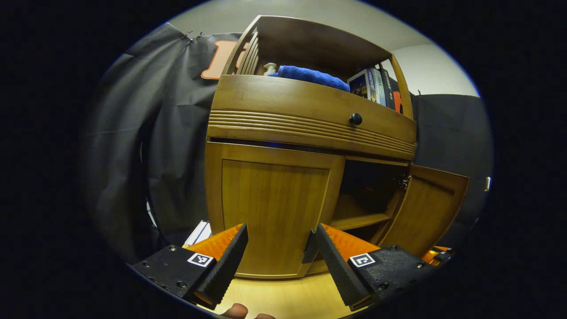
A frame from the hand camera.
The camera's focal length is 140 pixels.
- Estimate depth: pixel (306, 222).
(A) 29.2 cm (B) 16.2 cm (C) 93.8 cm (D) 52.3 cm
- A
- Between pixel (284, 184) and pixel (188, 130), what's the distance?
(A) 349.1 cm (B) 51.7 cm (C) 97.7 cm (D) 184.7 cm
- B
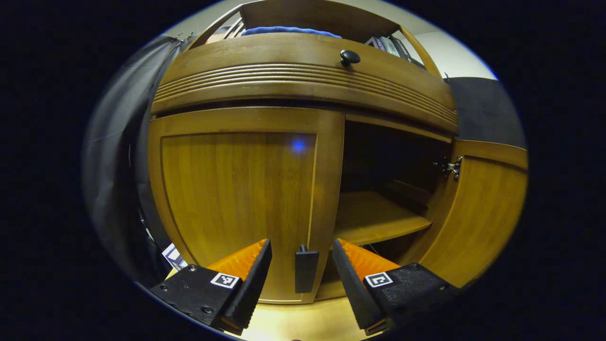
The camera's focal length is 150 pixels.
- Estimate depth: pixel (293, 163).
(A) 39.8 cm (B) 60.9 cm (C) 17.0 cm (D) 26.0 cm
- C
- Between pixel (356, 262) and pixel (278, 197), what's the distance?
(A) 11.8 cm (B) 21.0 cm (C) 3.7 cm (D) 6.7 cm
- A
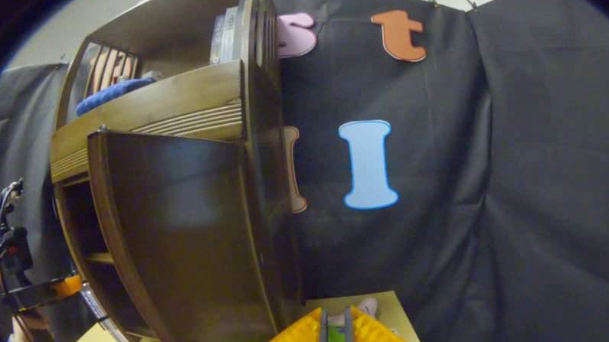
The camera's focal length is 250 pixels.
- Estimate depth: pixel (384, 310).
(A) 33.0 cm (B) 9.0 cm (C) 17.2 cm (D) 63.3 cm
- D
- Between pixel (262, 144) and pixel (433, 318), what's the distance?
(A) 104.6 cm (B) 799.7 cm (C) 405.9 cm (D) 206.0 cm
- A
